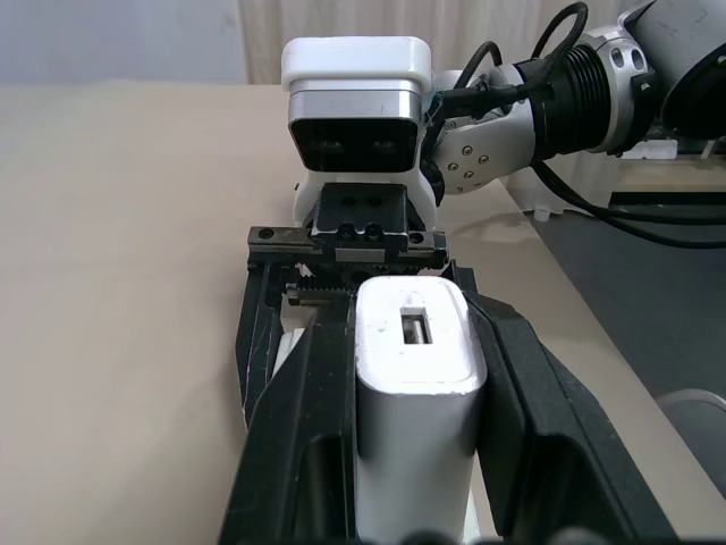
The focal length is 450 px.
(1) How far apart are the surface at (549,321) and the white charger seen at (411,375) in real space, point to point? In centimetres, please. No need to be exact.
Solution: 17 cm.
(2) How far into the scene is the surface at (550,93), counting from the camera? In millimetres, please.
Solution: 237 mm.
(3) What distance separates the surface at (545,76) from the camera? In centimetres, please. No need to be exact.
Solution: 17 cm.
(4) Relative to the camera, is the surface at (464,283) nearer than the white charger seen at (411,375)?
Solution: No.
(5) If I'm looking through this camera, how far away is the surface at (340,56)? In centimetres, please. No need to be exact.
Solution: 13 cm.
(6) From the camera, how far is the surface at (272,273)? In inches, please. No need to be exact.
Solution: 7 in.
